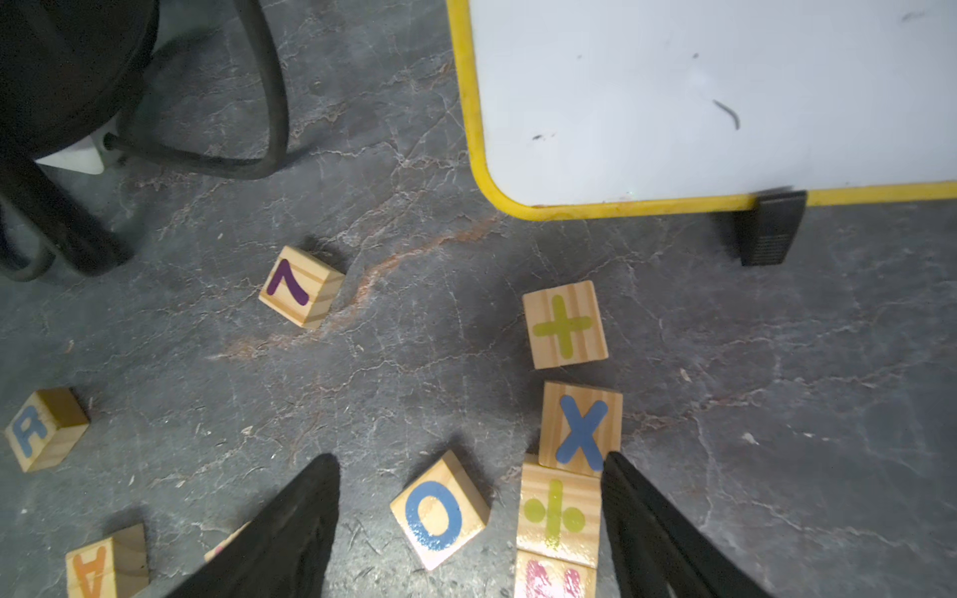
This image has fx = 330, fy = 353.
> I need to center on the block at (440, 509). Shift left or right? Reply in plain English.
Left, judging by the image.
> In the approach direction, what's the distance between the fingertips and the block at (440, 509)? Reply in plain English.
Approx. 2 cm.
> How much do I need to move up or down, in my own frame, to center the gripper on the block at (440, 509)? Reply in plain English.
5 cm down in the wrist view.
